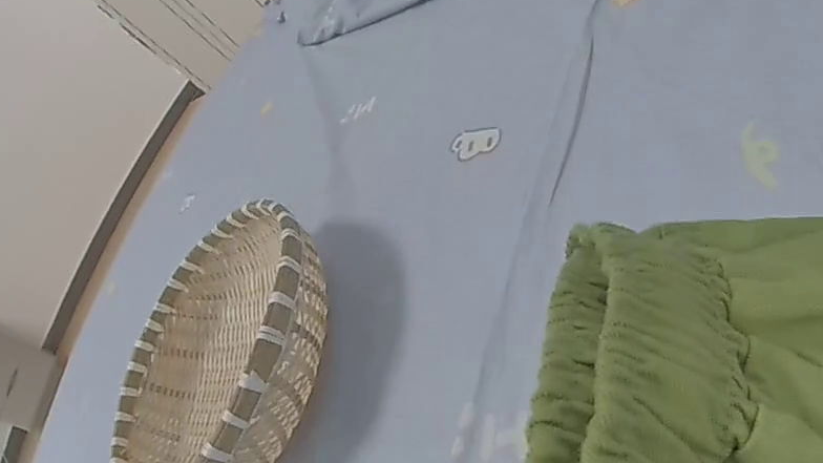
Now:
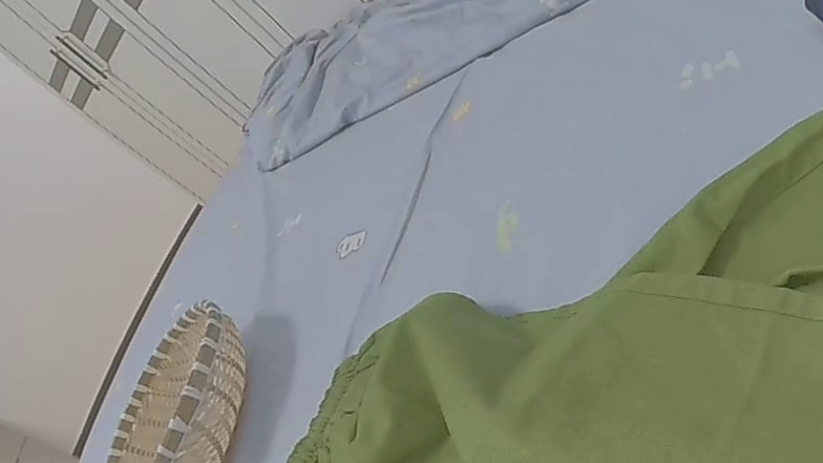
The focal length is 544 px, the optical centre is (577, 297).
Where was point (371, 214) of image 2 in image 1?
[501, 108]
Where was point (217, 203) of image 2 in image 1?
[236, 80]
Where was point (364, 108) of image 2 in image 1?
out of view
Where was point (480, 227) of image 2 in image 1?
[711, 149]
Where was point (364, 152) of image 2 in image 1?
[469, 30]
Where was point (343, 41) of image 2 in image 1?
out of view
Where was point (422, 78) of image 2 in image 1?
out of view
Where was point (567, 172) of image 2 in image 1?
out of view
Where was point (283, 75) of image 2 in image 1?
out of view
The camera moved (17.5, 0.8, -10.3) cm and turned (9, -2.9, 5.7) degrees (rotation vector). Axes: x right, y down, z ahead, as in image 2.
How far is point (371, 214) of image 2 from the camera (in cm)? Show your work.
Same point in image 1: (501, 108)
Lens distortion: too large to triangulate
Estimated depth ≈ 57.9 cm
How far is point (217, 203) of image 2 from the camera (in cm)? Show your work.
Same point in image 1: (236, 80)
Lens distortion: too large to triangulate
Estimated depth ≈ 109.7 cm
